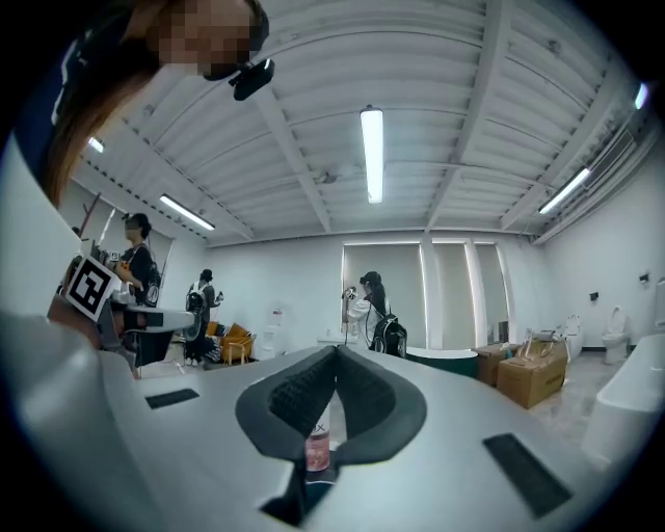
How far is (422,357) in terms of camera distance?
1.955m

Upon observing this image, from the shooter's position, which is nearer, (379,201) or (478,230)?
(379,201)

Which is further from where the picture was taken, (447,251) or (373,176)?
(447,251)

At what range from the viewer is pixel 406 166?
2.004 metres

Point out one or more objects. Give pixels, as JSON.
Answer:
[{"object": "bare ribbed ceiling", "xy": [437, 94]}]

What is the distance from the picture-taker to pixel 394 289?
3226 mm

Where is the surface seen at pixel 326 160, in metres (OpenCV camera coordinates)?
(-0.097, -1.499, 2.022)

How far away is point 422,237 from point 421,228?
29.9cm

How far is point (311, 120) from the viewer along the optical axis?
1457 millimetres

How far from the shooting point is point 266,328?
332.8 centimetres

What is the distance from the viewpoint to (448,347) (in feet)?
8.452

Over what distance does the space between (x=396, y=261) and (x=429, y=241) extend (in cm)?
91.1

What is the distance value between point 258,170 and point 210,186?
1.175m

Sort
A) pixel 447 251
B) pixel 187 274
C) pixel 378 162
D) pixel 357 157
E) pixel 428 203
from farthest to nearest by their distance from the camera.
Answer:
pixel 187 274
pixel 447 251
pixel 428 203
pixel 357 157
pixel 378 162

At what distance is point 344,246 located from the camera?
3768mm

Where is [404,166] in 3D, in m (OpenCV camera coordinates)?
(1.065, -1.464, 2.014)

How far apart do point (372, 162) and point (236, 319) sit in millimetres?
4512

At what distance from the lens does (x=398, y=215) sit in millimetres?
3148
